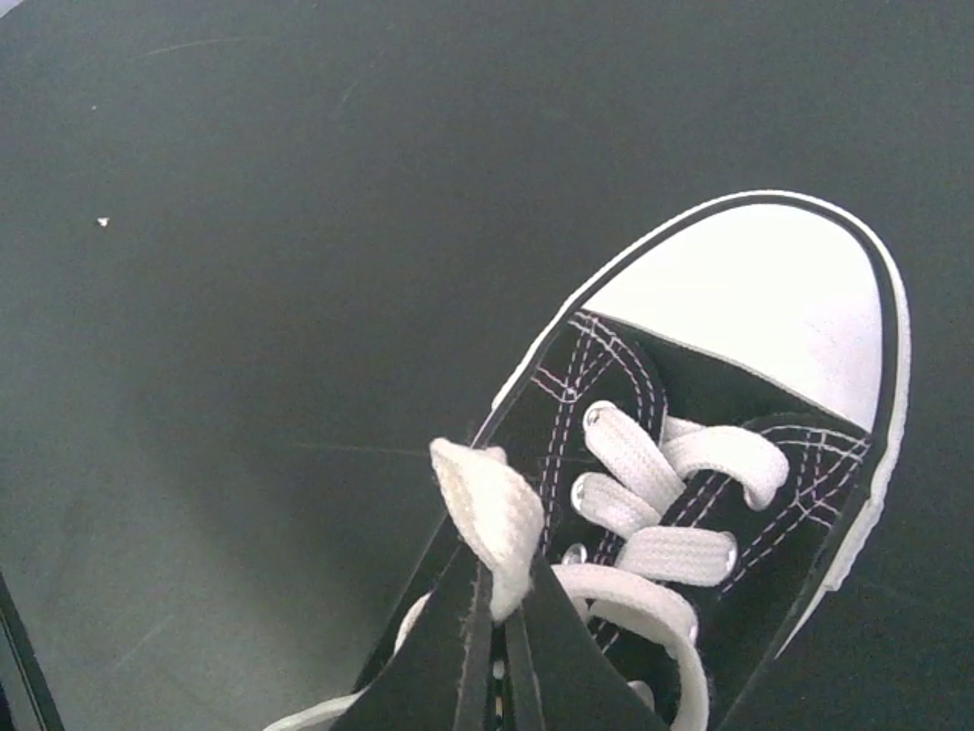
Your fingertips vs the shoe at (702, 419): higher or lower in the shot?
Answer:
lower
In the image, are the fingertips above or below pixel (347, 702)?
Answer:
above
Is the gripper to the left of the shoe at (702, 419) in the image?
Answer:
yes
